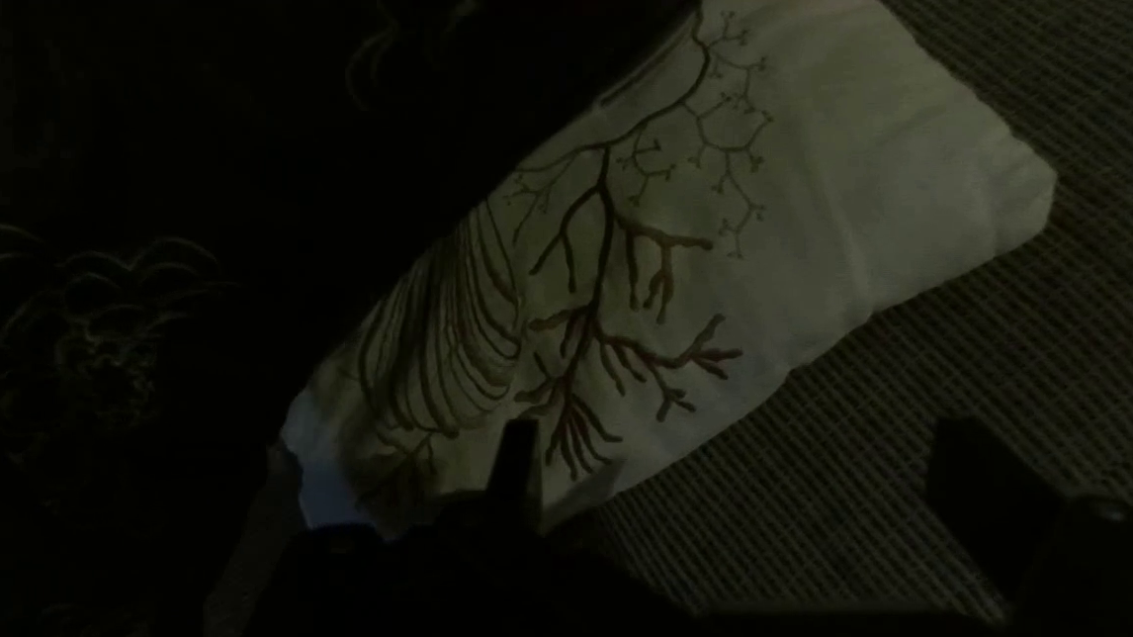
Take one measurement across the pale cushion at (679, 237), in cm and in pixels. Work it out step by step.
Real span ≈ 35.4 cm
Edge pixels: (301, 476), (946, 70)
Span in pixels = sqrt((946 - 301)^2 + (476 - 70)^2) = 762 px
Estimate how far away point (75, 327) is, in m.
0.163
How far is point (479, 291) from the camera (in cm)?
32.4
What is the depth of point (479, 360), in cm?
32.5
